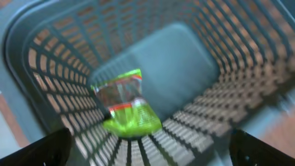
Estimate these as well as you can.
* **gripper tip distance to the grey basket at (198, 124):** 20 centimetres
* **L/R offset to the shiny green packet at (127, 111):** left by 5 centimetres
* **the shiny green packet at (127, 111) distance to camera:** 35 centimetres
